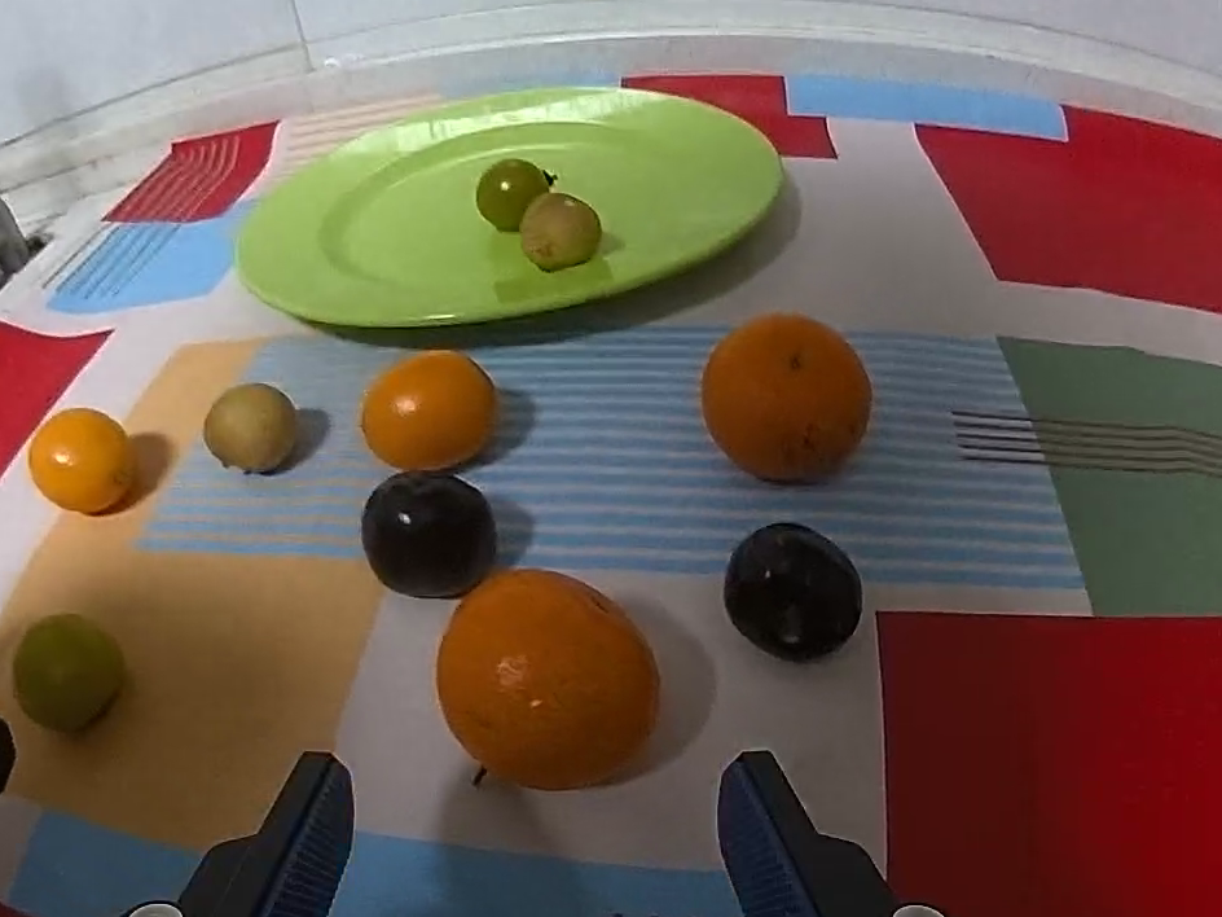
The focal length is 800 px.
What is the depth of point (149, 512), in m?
0.220
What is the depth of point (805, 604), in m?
0.144
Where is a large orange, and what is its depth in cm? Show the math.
Position in the image: (548, 678)
Edges: (435, 679), (660, 679)
Size in the image = 660 − 435 = 225 px
Actual size ≈ 3.8 cm
Depth = focal length × actual size / size in the image = 800 × 3.8 / 225 = 13.5 cm
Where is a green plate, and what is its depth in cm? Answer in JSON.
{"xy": [366, 244], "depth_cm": 29.8}
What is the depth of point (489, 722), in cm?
12.9
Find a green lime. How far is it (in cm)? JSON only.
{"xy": [69, 672], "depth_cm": 16.0}
